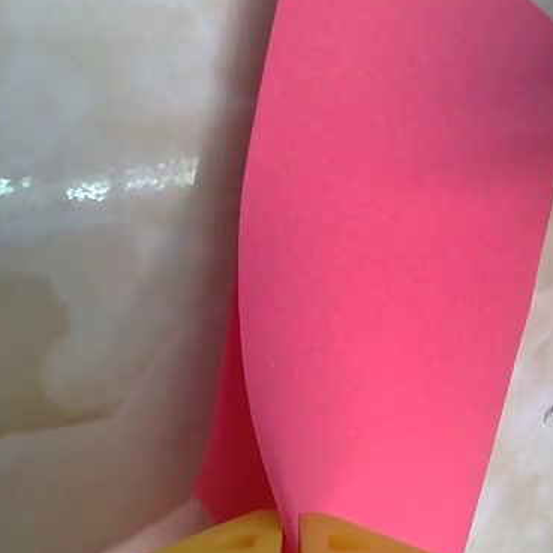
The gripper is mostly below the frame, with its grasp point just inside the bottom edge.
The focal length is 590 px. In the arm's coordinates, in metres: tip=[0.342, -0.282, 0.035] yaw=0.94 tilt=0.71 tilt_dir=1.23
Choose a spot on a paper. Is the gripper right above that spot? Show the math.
Paper: at (423, 95)
Where the gripper would land: (230, 492)
Error right in the picture ≈ 0.045 m
Error up in the picture ≈ 0.071 m
Picture right, in the arm's axes = (cos(yaw), sin(yaw)) = (cos(0.94), sin(0.94)) = (0.590, 0.808)
Picture up, in the arm's axes = (-sin(yaw), cos(yaw)) = (-0.808, 0.590)
Move = error right × picture right + error up × picture up = 0.045 × (0.590, 0.808) + 0.071 × (-0.808, 0.590) = (-0.031, 0.078) m
New position = tip + move = (0.342, -0.282) + (-0.031, 0.078) = (0.311, -0.204) m
Length of the move = √((-0.031)² + 0.078²) = 0.084 m
Lined up (within 0.02 m)? 0.084 ≥ 0.02, so no
